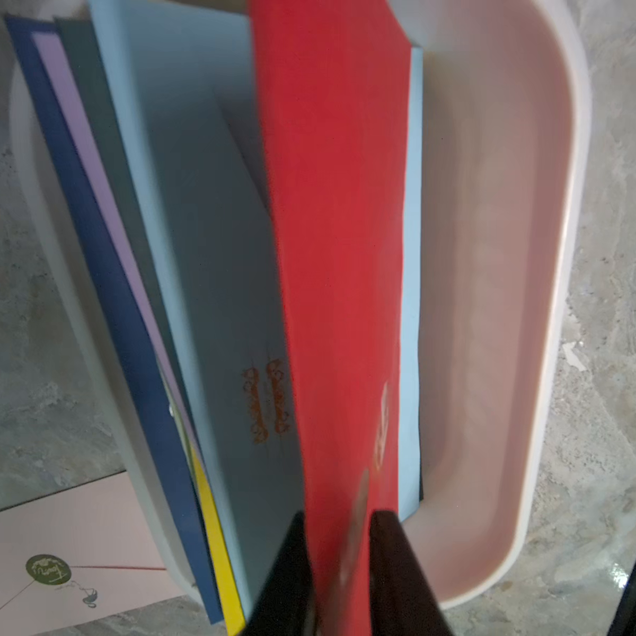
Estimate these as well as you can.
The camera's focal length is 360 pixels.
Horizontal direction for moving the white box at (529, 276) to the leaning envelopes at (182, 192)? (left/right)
left
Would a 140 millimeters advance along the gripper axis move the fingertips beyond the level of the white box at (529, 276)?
Yes.
